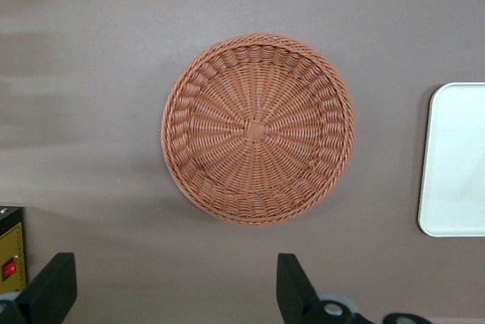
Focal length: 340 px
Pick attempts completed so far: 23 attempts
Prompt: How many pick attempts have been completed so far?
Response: A total of 23 pick attempts have been completed so far.

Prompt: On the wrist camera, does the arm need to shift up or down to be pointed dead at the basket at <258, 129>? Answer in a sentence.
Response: The answer is up.

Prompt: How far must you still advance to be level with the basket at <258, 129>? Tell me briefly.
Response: Roughly 40.7 cm ahead of the tips.

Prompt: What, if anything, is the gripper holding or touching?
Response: Nothing.

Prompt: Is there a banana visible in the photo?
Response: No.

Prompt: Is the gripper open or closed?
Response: It is open.

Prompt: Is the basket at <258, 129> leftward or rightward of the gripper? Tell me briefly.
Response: Should be right.

